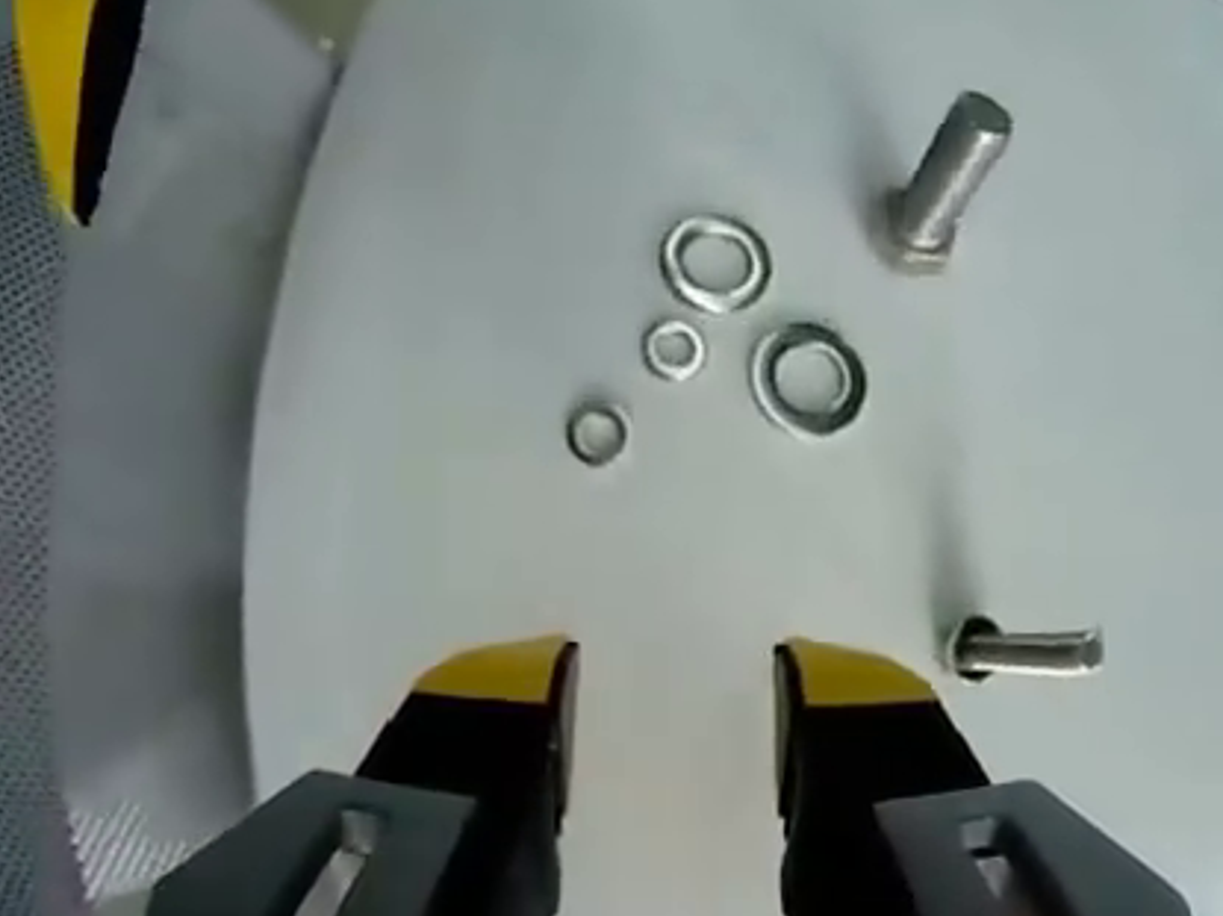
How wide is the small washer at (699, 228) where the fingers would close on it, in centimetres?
3.5
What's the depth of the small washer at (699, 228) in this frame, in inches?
7.9
